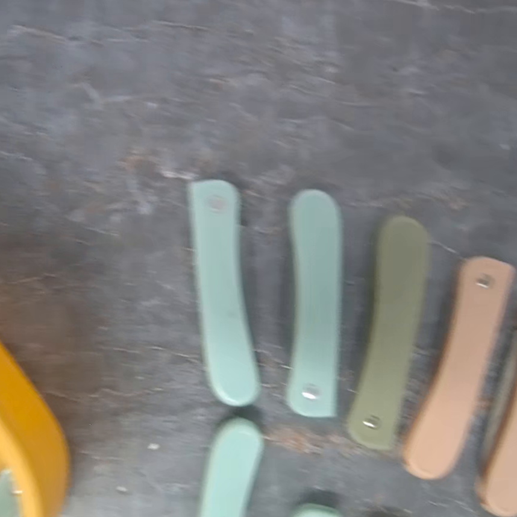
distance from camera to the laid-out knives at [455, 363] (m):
0.189
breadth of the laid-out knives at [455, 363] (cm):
2.2
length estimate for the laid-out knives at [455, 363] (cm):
10.1
